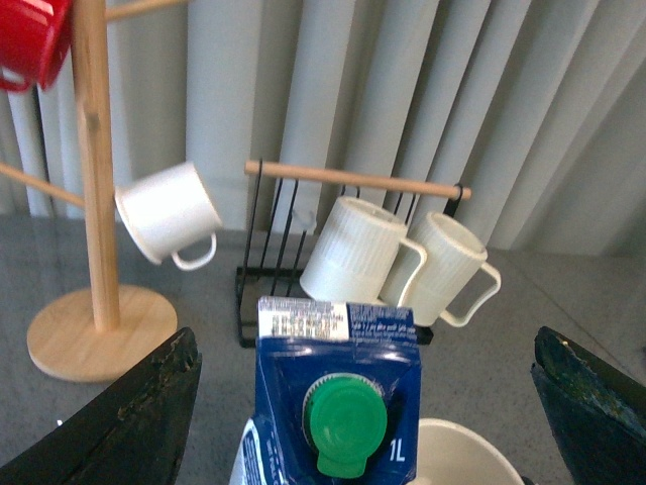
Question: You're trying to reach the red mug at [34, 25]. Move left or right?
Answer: Pretty sure it's left.

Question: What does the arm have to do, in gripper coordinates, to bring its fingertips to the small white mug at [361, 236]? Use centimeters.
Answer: It's 2.6 cm to the right, 10.4 cm down and 24.4 cm forward in the gripper's frame.

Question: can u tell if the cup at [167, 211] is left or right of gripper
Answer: Left for the cup at [167, 211].

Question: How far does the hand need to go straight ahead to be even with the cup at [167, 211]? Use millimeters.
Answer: 216 mm in the pointing direction.

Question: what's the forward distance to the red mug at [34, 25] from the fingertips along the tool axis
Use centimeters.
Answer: Around 18.2 cm forward.

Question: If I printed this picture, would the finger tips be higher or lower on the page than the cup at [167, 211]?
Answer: The finger tips are lower in the picture.

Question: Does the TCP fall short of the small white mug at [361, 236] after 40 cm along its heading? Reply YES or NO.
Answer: NO

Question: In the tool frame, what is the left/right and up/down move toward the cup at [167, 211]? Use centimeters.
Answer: The in-plane displacement from the gripper axis to the cup at [167, 211] amounts to 13.3 cm to the left and 6.6 cm down.

